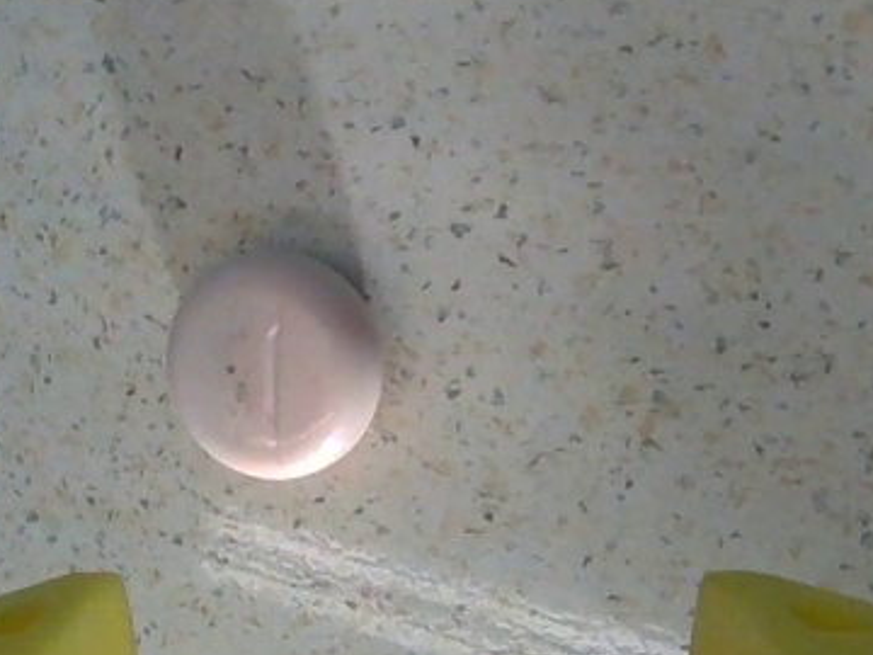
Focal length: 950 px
Operator: Is the closed pink round disc closest to the right or left edge of the photo?
(1) right
(2) left
Robot: (2)
Operator: When adding a border on one side to centre the closed pink round disc, which side gets the border, right or left?
(1) left
(2) right
Robot: (1)
